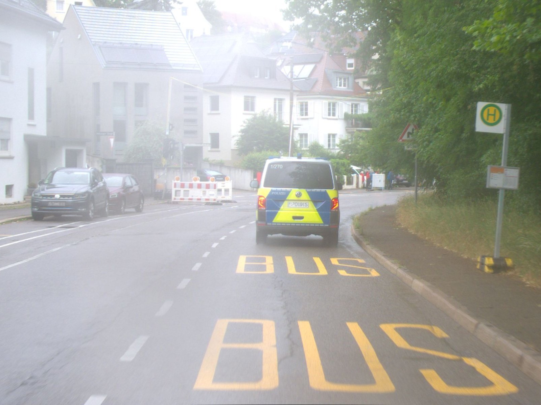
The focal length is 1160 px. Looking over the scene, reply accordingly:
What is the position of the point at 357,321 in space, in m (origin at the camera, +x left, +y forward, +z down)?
(-0.95, 12.59, 1.29)

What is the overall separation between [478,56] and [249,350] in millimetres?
9606

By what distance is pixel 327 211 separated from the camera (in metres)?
24.7

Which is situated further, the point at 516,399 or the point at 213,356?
the point at 213,356

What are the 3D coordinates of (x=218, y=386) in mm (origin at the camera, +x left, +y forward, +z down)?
(378, 8511, 1341)

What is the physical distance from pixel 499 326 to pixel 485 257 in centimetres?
910

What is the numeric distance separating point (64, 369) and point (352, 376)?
2265 mm

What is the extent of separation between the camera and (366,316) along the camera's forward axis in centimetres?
1294

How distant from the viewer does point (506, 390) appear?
8.57 metres

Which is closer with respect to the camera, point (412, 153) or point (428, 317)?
point (428, 317)

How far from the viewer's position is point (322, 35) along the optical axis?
3985 cm

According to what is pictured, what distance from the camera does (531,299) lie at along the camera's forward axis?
1368 cm

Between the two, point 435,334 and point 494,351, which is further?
point 435,334

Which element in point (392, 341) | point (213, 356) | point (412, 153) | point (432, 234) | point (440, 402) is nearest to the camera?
point (440, 402)

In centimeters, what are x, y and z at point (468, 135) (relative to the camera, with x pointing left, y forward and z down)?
(-443, 2587, -150)

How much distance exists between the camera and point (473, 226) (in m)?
22.6

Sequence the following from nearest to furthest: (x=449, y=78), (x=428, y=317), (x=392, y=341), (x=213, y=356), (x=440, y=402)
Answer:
(x=440, y=402) → (x=213, y=356) → (x=392, y=341) → (x=428, y=317) → (x=449, y=78)

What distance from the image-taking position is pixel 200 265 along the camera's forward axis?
19.7m

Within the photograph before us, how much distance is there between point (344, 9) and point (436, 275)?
2357cm

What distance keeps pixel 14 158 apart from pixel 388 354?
36968 millimetres

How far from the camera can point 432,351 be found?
34.7 ft

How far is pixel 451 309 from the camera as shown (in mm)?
13496

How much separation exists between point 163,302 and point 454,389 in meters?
5.84
